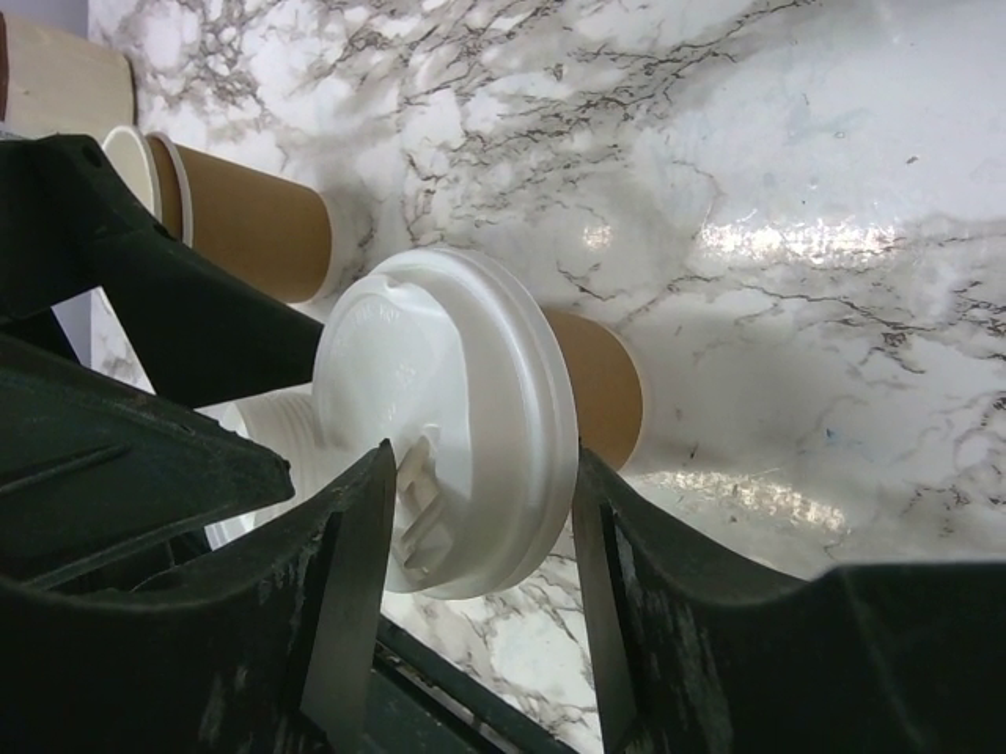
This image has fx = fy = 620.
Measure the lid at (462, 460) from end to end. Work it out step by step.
True size ≈ 9.1 cm
Edges: (398, 254), (503, 588)
Size in pixels = √((503 − 398)² + (588 − 254)²) = 350 px
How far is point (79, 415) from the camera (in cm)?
12.9
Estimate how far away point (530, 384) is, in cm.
14.2
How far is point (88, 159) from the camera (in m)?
0.204
